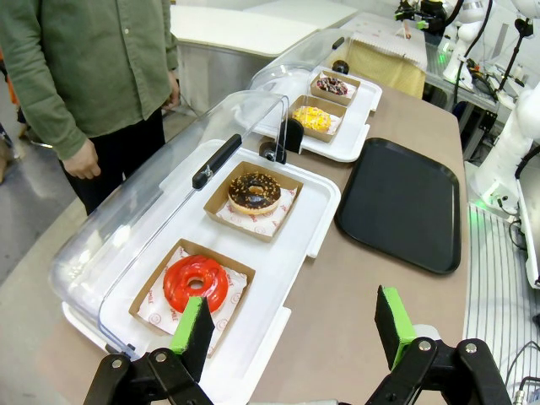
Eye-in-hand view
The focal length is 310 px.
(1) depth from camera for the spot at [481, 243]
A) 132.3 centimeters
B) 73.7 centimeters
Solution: B)
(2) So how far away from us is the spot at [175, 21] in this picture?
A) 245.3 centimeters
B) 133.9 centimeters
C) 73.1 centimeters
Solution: B)
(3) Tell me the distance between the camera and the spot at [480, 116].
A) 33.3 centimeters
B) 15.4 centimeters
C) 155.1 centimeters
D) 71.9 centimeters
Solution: C)
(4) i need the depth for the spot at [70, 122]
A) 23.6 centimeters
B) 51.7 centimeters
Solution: B)
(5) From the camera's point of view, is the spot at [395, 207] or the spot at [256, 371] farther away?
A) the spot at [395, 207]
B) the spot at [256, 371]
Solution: A)
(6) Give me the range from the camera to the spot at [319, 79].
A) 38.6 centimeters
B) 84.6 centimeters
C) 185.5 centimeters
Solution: B)
